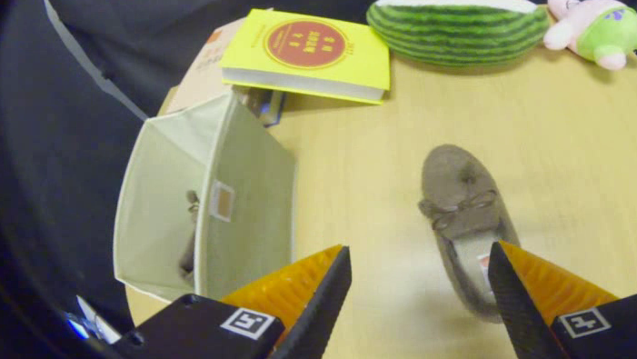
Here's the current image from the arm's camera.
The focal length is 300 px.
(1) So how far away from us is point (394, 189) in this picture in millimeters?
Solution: 383 mm.
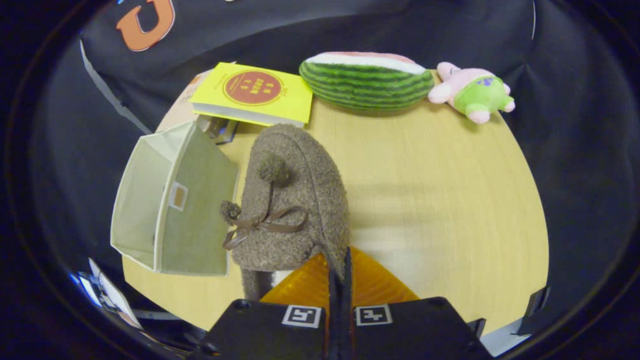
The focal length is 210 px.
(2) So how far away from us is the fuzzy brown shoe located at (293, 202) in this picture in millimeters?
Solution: 141 mm.
